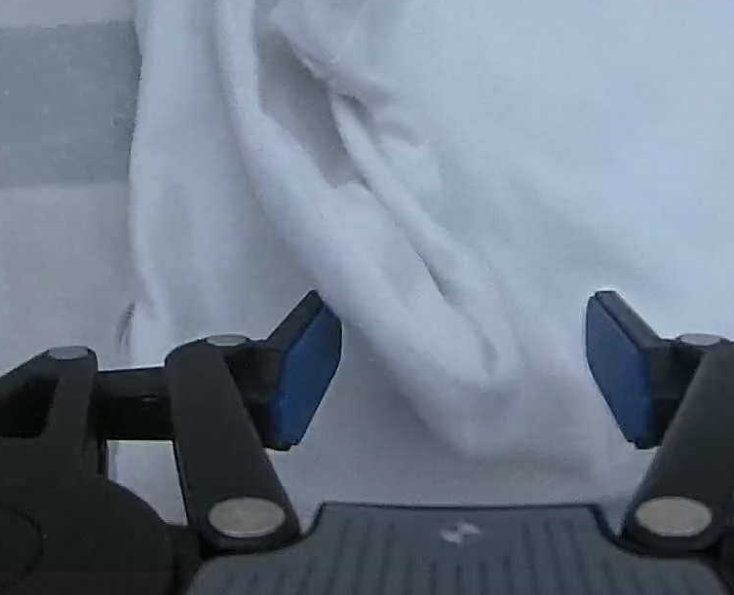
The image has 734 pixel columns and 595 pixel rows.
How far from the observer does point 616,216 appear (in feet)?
0.566

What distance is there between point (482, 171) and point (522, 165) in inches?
0.42

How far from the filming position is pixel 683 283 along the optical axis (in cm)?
16.7

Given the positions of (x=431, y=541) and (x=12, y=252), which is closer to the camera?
(x=431, y=541)

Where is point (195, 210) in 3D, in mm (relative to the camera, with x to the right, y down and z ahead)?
(-42, -20, 176)

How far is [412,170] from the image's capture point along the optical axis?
6.81 inches

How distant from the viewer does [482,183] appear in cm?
17.3

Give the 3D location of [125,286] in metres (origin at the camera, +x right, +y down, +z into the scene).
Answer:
(-0.069, -0.001, 0.202)

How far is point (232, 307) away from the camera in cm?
17.3

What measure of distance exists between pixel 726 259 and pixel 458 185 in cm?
7.1

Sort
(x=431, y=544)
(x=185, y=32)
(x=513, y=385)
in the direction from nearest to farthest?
(x=431, y=544), (x=513, y=385), (x=185, y=32)

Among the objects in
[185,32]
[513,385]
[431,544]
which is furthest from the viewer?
[185,32]

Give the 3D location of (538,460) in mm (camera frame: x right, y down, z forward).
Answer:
(38, 39, 164)

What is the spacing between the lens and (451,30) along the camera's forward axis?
7.31 inches

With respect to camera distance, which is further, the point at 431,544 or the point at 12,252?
the point at 12,252

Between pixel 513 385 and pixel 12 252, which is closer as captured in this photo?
pixel 513 385

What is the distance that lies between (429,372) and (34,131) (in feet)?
0.488

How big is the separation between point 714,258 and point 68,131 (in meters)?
0.193

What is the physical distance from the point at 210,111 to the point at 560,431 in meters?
0.118

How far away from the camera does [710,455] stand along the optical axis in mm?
73

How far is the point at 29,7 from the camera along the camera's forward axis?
22.8 cm

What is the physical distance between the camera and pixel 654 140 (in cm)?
18.1

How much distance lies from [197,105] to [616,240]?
113 mm
